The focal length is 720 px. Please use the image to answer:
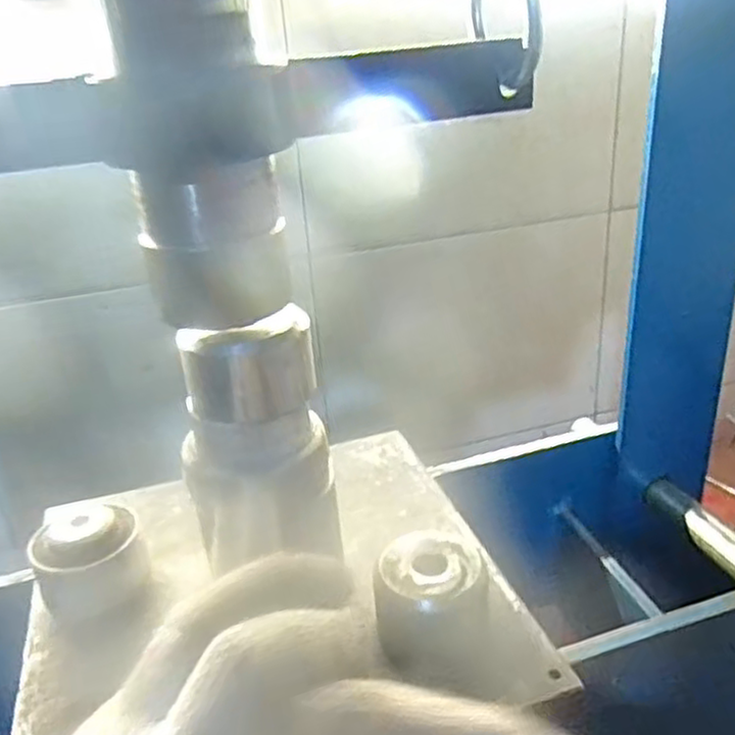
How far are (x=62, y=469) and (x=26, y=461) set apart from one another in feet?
0.12

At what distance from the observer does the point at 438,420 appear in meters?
0.86

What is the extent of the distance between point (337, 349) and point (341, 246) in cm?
11.7

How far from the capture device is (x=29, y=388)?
716 mm

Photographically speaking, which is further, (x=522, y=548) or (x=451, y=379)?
(x=451, y=379)

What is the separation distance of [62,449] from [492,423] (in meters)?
0.47

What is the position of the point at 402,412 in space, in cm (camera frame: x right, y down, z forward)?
(4.1, 5.3, 85.1)

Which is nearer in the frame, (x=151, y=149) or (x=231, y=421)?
(x=151, y=149)

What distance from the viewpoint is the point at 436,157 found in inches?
30.60

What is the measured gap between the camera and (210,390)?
0.26 metres

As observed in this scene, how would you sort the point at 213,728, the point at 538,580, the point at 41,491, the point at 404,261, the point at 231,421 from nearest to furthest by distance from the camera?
the point at 213,728 < the point at 231,421 < the point at 538,580 < the point at 41,491 < the point at 404,261

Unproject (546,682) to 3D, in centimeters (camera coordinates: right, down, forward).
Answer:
(6.6, 11.5, 26.5)

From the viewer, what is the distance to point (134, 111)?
0.22 metres

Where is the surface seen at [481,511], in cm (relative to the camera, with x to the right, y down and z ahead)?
(8.7, 11.1, 55.5)

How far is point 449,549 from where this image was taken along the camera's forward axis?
0.29 metres

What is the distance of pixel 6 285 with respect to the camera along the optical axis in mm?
682

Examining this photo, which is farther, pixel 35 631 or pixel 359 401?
pixel 359 401

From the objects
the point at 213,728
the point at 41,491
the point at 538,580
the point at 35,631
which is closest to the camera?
the point at 213,728

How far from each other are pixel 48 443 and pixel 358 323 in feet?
1.15

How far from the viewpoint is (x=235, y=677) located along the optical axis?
0.560 ft

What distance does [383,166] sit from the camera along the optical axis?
78.9 cm

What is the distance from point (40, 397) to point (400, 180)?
440 mm

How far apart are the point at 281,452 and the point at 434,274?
0.57m
